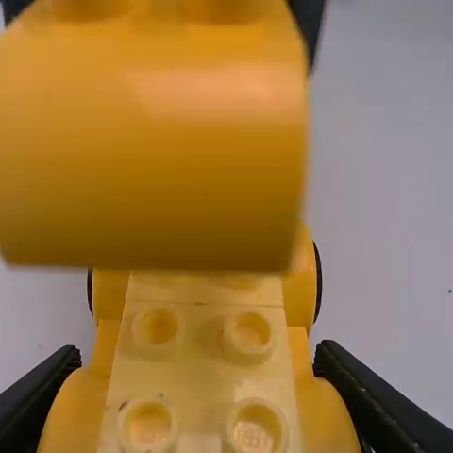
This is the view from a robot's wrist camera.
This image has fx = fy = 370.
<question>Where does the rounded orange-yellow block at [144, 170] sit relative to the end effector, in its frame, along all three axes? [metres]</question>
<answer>Left by 0.006 m, up by 0.062 m, back by 0.034 m</answer>
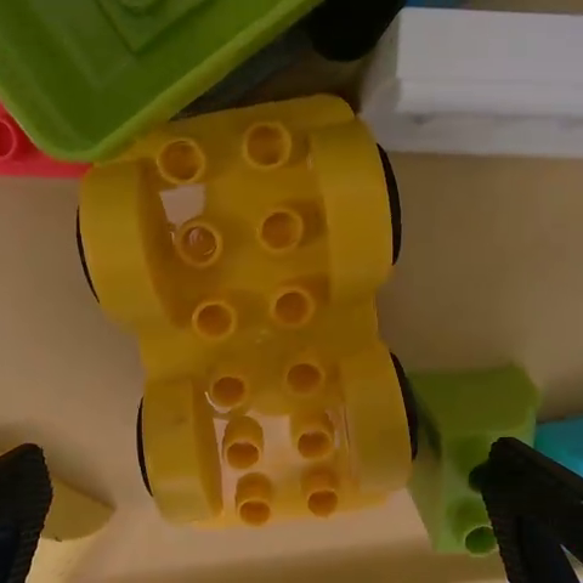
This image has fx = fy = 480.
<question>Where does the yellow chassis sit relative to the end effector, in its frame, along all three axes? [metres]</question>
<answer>Left by 0.001 m, up by 0.025 m, forward by 0.015 m</answer>
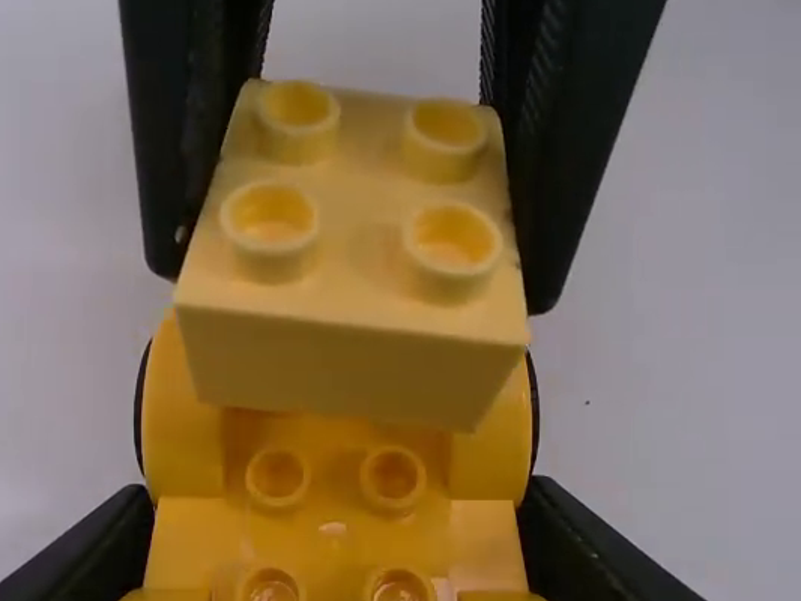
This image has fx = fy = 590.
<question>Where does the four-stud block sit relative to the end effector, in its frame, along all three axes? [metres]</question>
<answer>Right by 0.002 m, up by 0.053 m, back by 0.016 m</answer>
